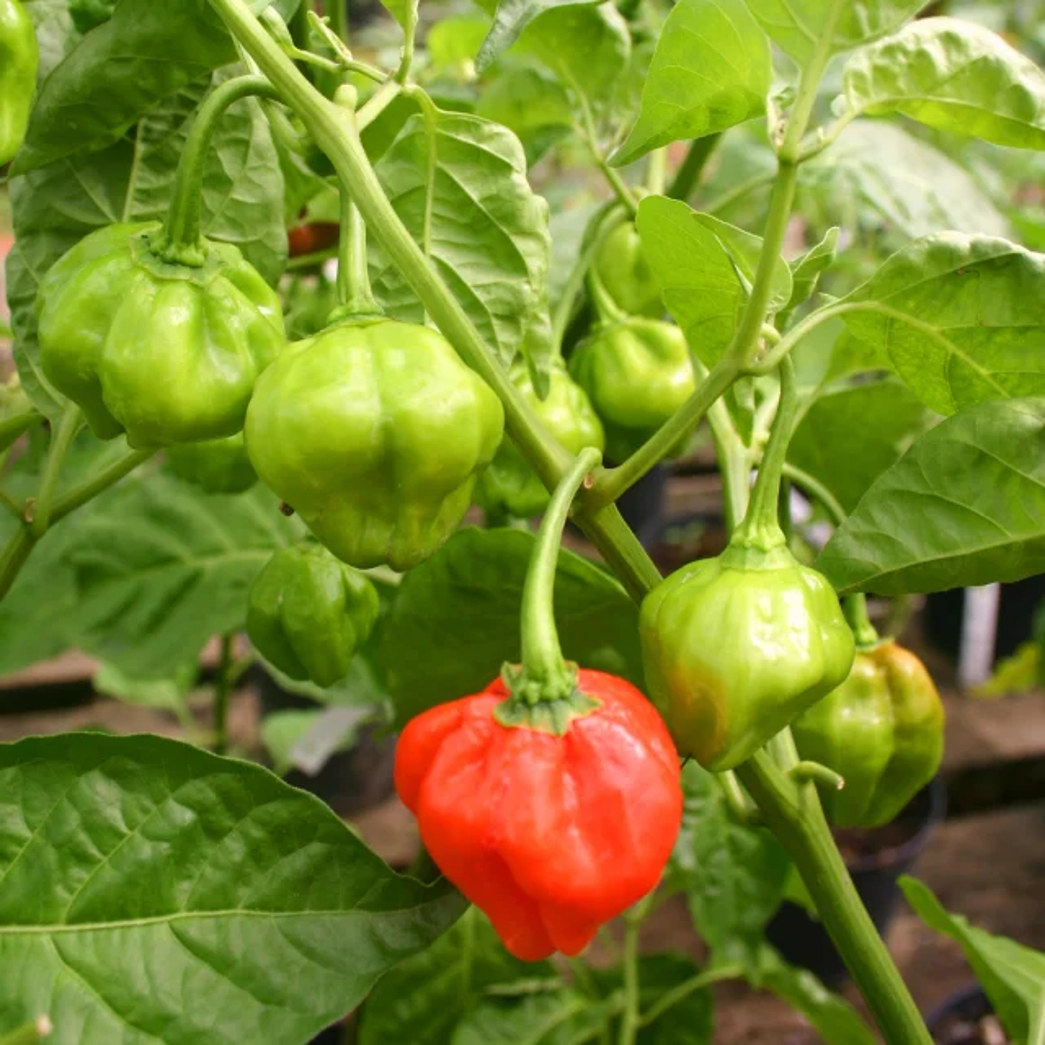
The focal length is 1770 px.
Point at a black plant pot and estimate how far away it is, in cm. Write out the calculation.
Position in the image: (867, 885)
Endpoints: (792, 964), (946, 800)
Size in pixels = sqrt((946 - 792)**2 + (964 - 800)**2) = 225 px
Physical size ~ 9.5 cm
Depth = focal length * physical size / size in pixels = 1770 * 9.5 / 225 = 74.7 cm
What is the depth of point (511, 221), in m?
0.34
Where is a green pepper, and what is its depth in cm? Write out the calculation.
Position in the image: (373, 438)
Endpoints: (288, 350), (458, 523)
Size in pixels = sqrt((458 - 288)**2 + (523 - 350)**2) = 243 px
Physical size ~ 3.9 cm
Depth = focal length * physical size / size in pixels = 1770 * 3.9 / 243 = 28.4 cm
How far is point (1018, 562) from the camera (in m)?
0.32
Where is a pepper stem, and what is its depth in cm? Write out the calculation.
Position in the image: (542, 604)
Endpoints: (516, 722), (582, 451)
Size in pixels = sqrt((582 - 516)**2 + (722 - 451)**2) = 279 px
Physical size ~ 4.6 cm
Depth = focal length * physical size / size in pixels = 1770 * 4.6 / 279 = 29.2 cm
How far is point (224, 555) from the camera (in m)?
0.54
